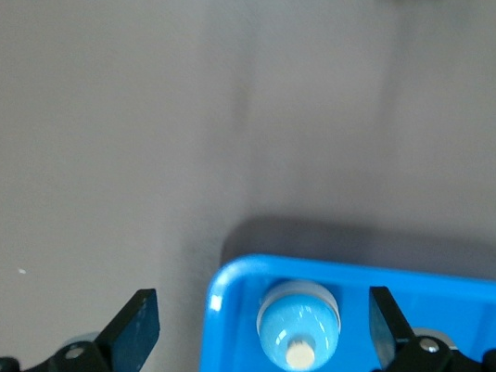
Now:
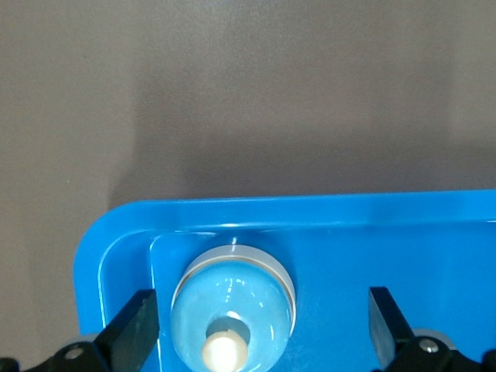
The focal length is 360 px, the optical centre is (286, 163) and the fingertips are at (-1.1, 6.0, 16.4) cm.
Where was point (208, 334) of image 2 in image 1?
[289, 343]
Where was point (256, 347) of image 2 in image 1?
[318, 352]
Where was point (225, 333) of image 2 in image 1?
[301, 343]
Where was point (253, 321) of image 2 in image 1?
[318, 337]
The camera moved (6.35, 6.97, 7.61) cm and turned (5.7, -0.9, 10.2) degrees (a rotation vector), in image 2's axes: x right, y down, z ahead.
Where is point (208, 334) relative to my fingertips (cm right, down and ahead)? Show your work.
Same point in image 1: (289, 343)
Lens distortion: small
Without the rotation = (289, 343) rotated by (-5.7, 0.9, -10.2) degrees = (332, 386)
Disparity in x = 332 - 208 = 124 px
Pixels from centre = 332 - 286 = 46 px
Depth = (focal length * move right - pixels from centre * move ahead) / disparity = (360 * 6.35 - 46 * 7.61) / 124 = (2286 - 350.06) / 124 = 1935.94 / 124 = 15.6 cm
Right of the camera = (x - centre x) * depth / focal length = (208 - 286) * 15.6 / 360 = -3.4 cm
Down from the camera = (y - centre y) * depth / focal length = (334 - 163) * 15.6 / 360 = 7.4 cm
From the fingertips = (right, down, depth) - fingertips = (-3.4, 7.4, 15.6) - (-1.1, 6.0, 16.4) = (-2.3, 1.4, -0.8) cm
Would the fingertips close on that exact spot? maybe
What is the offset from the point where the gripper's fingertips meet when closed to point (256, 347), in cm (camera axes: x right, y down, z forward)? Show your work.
Same point in image 1: (318, 352)
Lens distortion: small
Without the rotation = (318, 352) rotated by (-5.7, 0.9, -10.2) degrees = (364, 391)
Disparity in x = 364 - 256 = 108 px
Pixels from centre = 364 - 286 = 78 px
Depth = (focal length * move right - pixels from centre * move ahead) / disparity = (360 * 6.35 - 78 * 7.61) / 108 = (2286 - 593.58) / 108 = 1692.42 / 108 = 15.7 cm
Right of the camera = (x - centre x) * depth / focal length = (256 - 286) * 15.7 / 360 = -1.3 cm
Down from the camera = (y - centre y) * depth / focal length = (347 - 163) * 15.7 / 360 = 8.0 cm
From the fingertips = (right, down, depth) - fingertips = (-1.3, 8.0, 15.7) - (-1.1, 6.0, 16.4) = (-0.2, 2.0, -0.7) cm
Would the fingertips close on that exact spot? no
